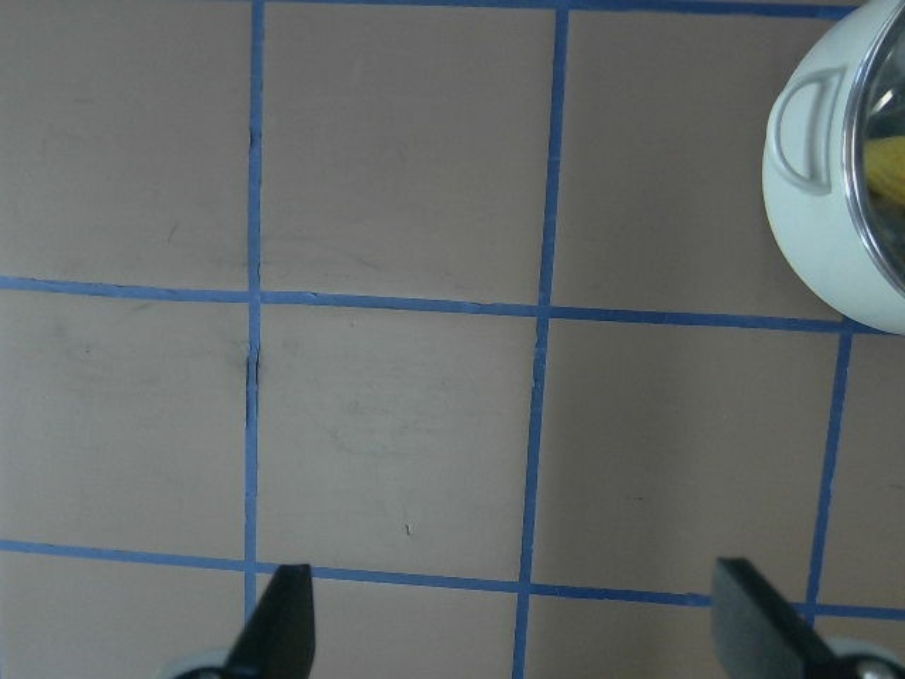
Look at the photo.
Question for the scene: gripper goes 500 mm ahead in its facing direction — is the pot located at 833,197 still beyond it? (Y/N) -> N
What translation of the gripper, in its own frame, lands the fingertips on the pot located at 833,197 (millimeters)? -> 218 to the right / 120 up / 250 forward
